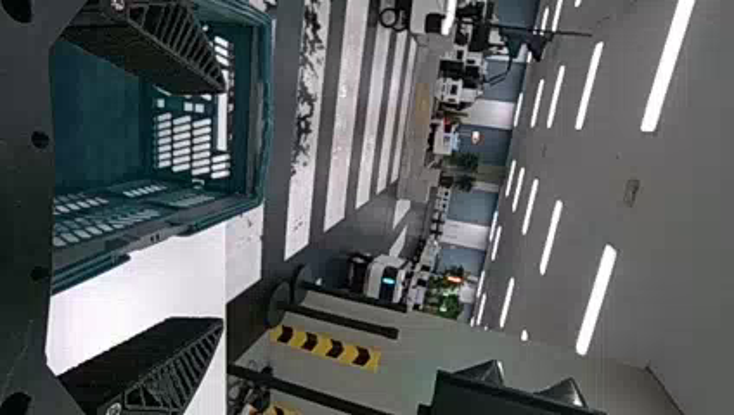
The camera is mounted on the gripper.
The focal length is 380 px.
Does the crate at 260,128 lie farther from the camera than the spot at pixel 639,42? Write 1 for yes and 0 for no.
0
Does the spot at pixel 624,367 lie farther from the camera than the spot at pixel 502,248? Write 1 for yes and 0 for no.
0
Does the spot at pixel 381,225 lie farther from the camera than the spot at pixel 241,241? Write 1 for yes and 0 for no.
1
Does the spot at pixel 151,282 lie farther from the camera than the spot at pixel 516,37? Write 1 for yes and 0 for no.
0
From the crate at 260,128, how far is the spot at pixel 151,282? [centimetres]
27
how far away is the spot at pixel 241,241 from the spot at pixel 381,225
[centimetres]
396
